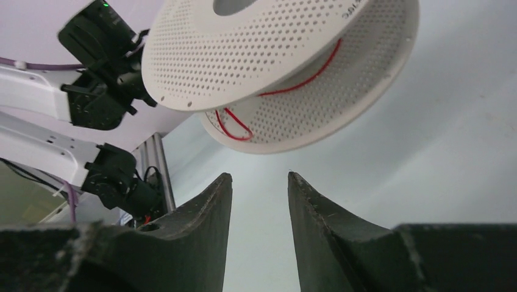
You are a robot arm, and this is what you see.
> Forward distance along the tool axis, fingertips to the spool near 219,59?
5.9 centimeters
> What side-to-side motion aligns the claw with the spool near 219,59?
Left: 2.4 centimeters
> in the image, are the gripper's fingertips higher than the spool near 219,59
No
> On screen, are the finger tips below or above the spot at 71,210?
Above
